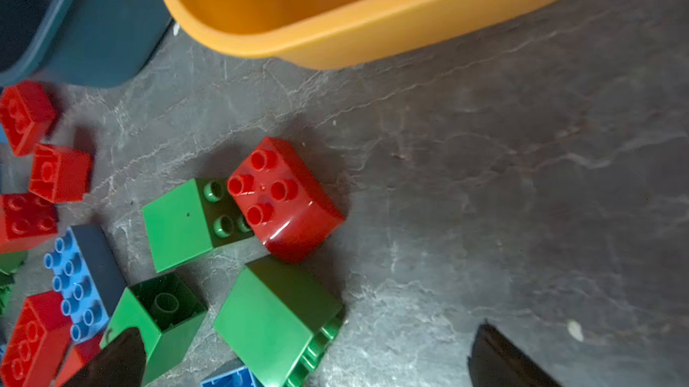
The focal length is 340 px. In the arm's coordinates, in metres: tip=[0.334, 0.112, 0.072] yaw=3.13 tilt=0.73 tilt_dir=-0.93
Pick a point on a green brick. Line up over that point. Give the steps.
Green brick: pixel (280, 316)
Going straight down, the gripper lands at: (366, 289)
Offset right in the picture ~ -0.026 m
Offset up in the picture ~ -0.005 m
Picture right, in the arm's axes = (cos(yaw), sin(yaw)) = (cos(3.13), sin(3.13)) = (-1.000, 0.012)
Picture up, in the arm's axes = (-sin(yaw), cos(yaw)) = (-0.012, -1.000)
Move = offset right * picture right + offset up * picture up = -0.026 * (-1.000, 0.012) + (-0.005) * (-0.012, -1.000) = (0.026, 0.005) m
New position = tip + move = (0.334, 0.112) + (0.026, 0.005) = (0.360, 0.117) m
Length of the move = sqrt(0.026**2 + 0.005**2) = 0.026 m
Lined up already (within 0.02 m)? 0.026 >= 0.02, so no
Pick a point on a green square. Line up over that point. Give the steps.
Green square: pixel (160, 308)
Going straight down, the gripper lands at: (366, 289)
Offset right in the picture ~ -0.113 m
Offset up in the picture ~ -0.019 m
Picture right, in the arm's axes = (cos(yaw), sin(yaw)) = (cos(3.13), sin(3.13)) = (-1.000, 0.012)
Picture up, in the arm's axes = (-sin(yaw), cos(yaw)) = (-0.012, -1.000)
Move = offset right * picture right + offset up * picture up = -0.113 * (-1.000, 0.012) + (-0.019) * (-0.012, -1.000) = (0.113, 0.018) m
New position = tip + move = (0.334, 0.112) + (0.113, 0.018) = (0.447, 0.130) m
Length of the move = sqrt(0.113**2 + 0.018**2) = 0.114 m
Lined up already (within 0.02 m)? 0.114 >= 0.02, so no
